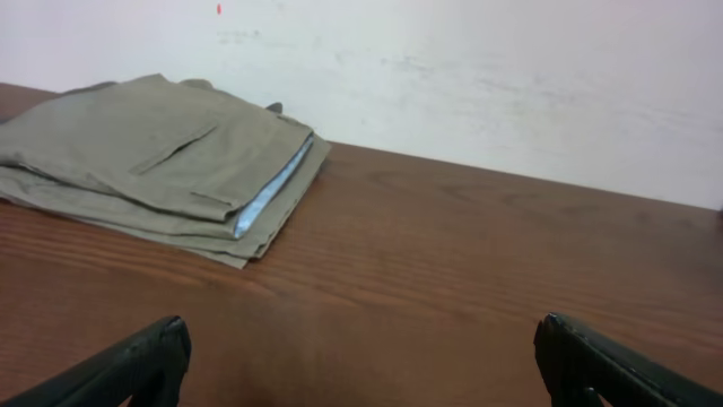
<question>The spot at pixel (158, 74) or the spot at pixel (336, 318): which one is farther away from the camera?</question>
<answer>spot at pixel (158, 74)</answer>
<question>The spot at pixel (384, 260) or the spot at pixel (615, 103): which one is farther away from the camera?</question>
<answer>spot at pixel (615, 103)</answer>
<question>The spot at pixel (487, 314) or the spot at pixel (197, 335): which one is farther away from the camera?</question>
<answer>spot at pixel (487, 314)</answer>
